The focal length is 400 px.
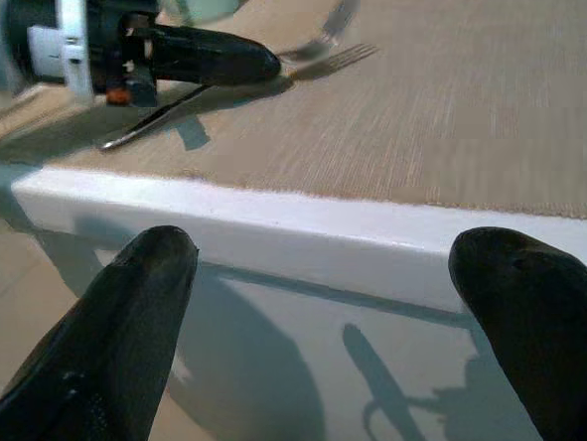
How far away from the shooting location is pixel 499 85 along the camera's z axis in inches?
8.44

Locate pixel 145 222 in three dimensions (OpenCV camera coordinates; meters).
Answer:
(-0.074, 0.001, 0.202)

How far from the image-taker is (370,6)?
0.353 metres

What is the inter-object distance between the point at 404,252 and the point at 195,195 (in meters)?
0.104

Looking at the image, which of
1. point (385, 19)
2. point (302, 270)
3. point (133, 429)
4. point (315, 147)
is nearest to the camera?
point (133, 429)

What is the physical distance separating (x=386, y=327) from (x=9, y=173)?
24.6 centimetres

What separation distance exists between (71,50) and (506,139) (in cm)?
21.3

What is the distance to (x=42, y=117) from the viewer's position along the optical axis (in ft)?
1.014

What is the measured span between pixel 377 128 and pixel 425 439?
9.21 inches

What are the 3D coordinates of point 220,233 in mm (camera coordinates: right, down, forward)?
(-33, 6, 181)

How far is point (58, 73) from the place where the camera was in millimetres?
208

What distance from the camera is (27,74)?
0.207 metres

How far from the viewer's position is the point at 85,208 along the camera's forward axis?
0.216 meters

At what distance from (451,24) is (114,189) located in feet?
0.845

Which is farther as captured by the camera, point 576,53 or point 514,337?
point 576,53

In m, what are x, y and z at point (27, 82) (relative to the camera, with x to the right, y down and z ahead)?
(-0.141, -0.073, 0.211)

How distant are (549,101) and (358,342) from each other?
0.517 ft

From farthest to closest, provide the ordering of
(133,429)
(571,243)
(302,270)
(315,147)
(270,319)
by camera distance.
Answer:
(270,319) → (315,147) → (302,270) → (571,243) → (133,429)

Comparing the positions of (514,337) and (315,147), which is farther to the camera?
(315,147)

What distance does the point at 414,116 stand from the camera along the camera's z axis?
0.209 metres

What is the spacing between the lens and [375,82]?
0.246 metres

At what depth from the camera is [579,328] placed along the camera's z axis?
2.44 inches

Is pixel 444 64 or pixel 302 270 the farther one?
pixel 444 64
